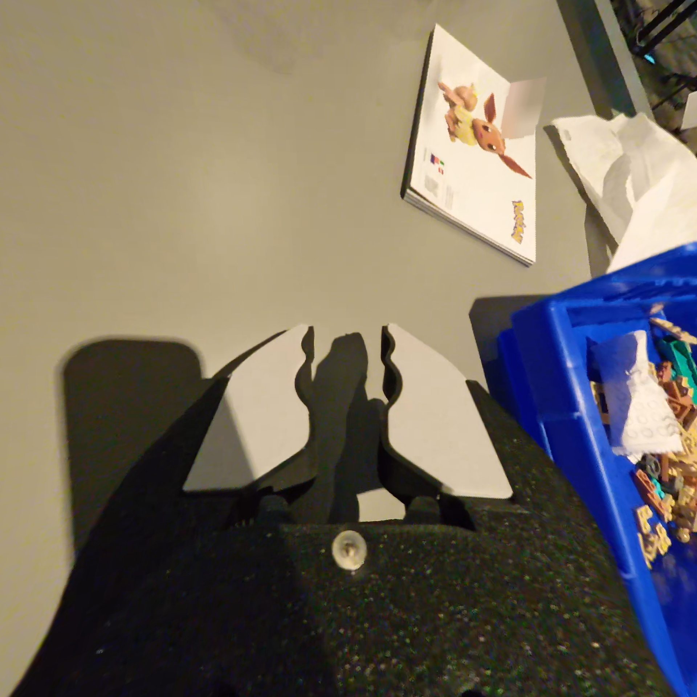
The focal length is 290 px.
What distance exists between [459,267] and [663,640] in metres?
0.221

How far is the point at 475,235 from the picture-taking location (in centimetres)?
22.5

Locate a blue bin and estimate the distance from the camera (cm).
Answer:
[558,433], 16.2 cm

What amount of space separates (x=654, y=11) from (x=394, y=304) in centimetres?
621.7

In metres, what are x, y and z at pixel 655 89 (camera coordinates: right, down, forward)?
(3.315, -2.797, 3.162)

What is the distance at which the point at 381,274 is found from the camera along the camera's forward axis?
18.5 cm

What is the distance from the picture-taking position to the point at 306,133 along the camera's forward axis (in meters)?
0.185

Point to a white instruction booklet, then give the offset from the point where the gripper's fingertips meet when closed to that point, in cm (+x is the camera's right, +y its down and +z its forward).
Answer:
(482, 181), offset (11.0, -12.6, 9.4)

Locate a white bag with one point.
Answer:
(641,415)

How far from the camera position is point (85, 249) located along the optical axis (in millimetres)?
125

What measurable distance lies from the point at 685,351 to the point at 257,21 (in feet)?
1.495

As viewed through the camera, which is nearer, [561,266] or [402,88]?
[402,88]

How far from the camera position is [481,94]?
0.266 metres

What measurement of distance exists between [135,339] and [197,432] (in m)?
0.078

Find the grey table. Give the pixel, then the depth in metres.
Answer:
[188,188], 0.148 metres

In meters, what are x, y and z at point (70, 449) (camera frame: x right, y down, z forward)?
(-0.104, 0.038, 0.110)

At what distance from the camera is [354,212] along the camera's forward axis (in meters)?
0.187

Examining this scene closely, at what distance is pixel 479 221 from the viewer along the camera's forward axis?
0.224m

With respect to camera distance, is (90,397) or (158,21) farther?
(158,21)

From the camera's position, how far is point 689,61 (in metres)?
3.767

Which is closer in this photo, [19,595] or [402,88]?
[19,595]
